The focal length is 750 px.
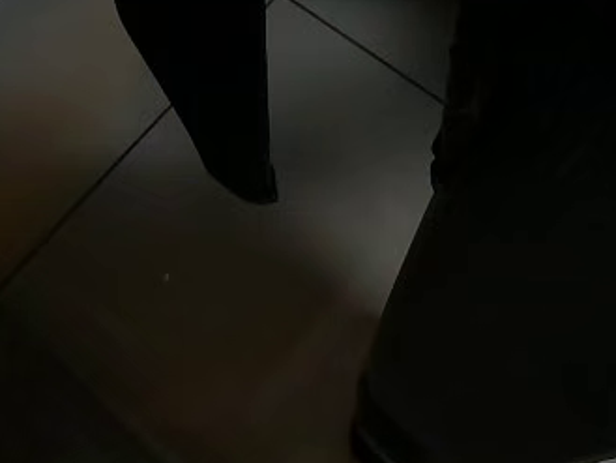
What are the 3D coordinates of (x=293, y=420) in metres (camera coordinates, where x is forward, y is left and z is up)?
(0.583, 0.012, -0.151)

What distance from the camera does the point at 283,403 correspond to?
588mm

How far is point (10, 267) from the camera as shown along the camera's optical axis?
64.4cm

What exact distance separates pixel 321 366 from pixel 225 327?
0.283 ft

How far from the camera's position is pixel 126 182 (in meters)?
0.663

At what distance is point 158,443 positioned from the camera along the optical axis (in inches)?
22.91

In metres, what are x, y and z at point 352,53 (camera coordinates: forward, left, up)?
(0.694, -0.041, 0.162)

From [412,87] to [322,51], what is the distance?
0.090 metres

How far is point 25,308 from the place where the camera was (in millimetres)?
629

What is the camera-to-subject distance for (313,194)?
64.7 centimetres

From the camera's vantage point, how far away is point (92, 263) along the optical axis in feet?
2.098

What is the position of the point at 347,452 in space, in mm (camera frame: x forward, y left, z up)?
(574, -31, -174)

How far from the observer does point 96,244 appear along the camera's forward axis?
64.5 cm

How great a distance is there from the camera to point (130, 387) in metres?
0.600

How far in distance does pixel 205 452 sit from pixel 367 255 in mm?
209
